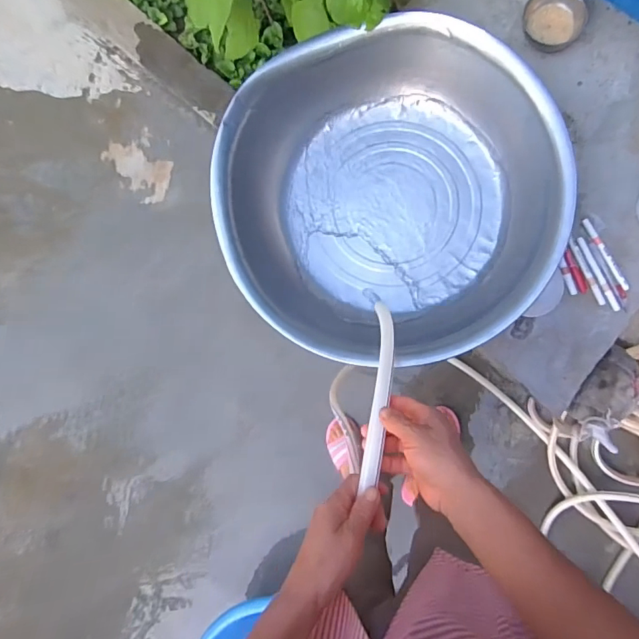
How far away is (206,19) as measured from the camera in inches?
36.15

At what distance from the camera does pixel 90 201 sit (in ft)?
4.988

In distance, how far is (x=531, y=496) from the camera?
3.775 feet

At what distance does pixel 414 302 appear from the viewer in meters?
0.797

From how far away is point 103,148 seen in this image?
1.523 metres

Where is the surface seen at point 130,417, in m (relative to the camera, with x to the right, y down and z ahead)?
(-0.600, 0.299, 1.628)

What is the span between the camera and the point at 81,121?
5.031ft

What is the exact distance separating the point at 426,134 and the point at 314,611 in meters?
0.719

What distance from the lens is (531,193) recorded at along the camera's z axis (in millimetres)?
682

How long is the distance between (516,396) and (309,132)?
0.826 meters

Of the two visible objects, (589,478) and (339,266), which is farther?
(589,478)

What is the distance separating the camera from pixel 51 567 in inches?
68.00

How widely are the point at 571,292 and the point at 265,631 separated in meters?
0.647

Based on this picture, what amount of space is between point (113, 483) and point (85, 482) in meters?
0.095

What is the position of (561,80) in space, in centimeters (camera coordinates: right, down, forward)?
(45.1, -44.5, 75.1)

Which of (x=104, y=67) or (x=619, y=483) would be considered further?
(x=104, y=67)

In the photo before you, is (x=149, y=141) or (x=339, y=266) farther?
(x=149, y=141)

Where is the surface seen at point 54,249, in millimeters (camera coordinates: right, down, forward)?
(-837, -240, 1560)

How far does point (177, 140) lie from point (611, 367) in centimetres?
133.4

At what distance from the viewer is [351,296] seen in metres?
0.812

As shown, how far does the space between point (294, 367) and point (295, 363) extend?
1.4 centimetres

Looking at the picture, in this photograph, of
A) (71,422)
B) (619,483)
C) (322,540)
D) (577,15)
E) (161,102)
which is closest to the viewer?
(322,540)

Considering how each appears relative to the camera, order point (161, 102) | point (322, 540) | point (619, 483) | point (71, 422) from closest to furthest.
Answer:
point (322, 540) → point (619, 483) → point (161, 102) → point (71, 422)
